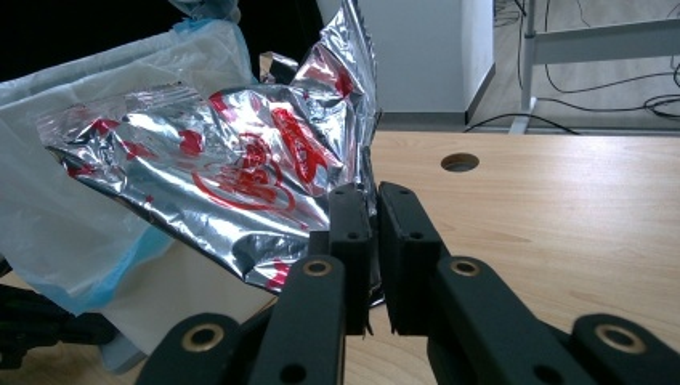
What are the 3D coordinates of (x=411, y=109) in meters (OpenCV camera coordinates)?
(0.415, -0.476, 1.982)

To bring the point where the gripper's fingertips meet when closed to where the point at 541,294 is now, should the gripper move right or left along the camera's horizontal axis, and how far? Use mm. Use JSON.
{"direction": "right", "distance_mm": 158}

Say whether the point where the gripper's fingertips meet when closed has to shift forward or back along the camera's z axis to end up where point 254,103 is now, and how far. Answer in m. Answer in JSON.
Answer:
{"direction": "forward", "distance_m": 0.035}

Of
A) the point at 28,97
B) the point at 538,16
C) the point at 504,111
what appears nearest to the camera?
the point at 28,97

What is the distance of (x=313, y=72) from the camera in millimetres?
150

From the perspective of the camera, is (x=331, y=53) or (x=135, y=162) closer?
(x=135, y=162)

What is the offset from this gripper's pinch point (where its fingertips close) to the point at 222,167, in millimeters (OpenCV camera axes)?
(-52, -18, 17)

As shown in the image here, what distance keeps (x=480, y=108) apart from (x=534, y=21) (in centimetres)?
51.5

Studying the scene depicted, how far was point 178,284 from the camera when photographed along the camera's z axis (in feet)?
0.883

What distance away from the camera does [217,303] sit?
30.1 cm

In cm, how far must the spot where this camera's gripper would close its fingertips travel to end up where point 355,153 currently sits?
2.6

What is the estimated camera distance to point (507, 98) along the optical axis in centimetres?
201.0

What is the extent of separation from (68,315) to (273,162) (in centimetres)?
33.7

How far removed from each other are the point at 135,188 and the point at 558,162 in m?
0.454

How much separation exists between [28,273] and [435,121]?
1.926m

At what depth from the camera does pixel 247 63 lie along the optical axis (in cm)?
26.3

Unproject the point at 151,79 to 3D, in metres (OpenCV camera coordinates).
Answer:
(-0.112, -0.068, 0.206)

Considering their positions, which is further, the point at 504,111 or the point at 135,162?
the point at 504,111

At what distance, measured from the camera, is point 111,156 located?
12.6 centimetres

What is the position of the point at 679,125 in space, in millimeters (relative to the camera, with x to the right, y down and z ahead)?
(1419, -281, 1443)

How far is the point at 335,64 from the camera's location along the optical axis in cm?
14.6

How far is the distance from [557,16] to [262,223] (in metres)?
2.908

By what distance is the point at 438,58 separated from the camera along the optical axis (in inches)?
68.87

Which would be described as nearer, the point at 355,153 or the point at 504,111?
the point at 355,153

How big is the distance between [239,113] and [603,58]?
1942 millimetres

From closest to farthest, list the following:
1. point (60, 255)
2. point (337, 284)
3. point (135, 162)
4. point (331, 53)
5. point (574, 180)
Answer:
point (337, 284) < point (135, 162) < point (331, 53) < point (60, 255) < point (574, 180)

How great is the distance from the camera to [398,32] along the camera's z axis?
69.32 inches
